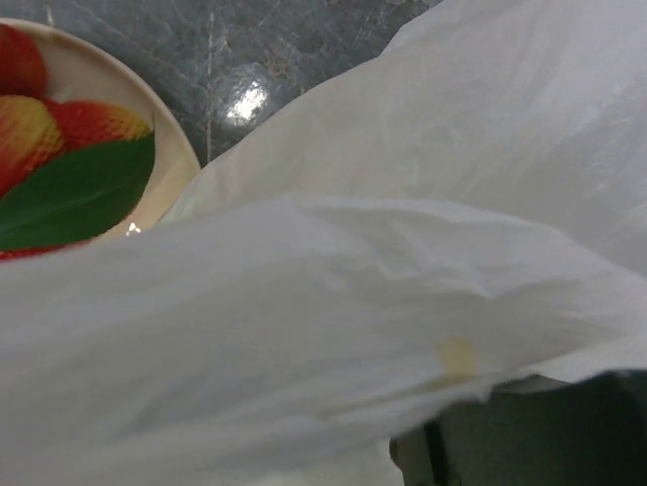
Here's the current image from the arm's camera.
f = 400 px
Aligning the TCP with the plate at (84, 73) requires a shift to the left.
The plate lies ahead of the gripper tips, along the gripper axis, by 11.3 centimetres.
